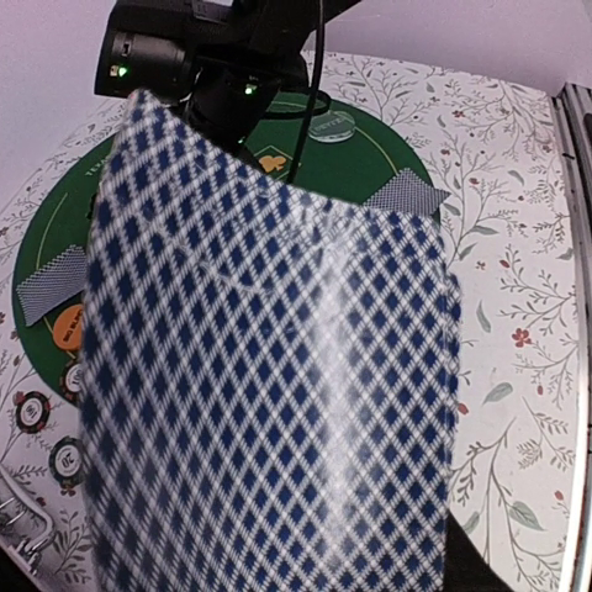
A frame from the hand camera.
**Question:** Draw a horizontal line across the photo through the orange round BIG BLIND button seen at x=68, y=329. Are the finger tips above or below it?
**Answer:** below

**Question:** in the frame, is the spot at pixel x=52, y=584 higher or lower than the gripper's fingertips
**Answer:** lower

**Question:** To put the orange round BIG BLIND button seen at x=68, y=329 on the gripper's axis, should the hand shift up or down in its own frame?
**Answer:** down

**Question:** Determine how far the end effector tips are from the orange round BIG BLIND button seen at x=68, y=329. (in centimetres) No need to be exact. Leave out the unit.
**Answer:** 35

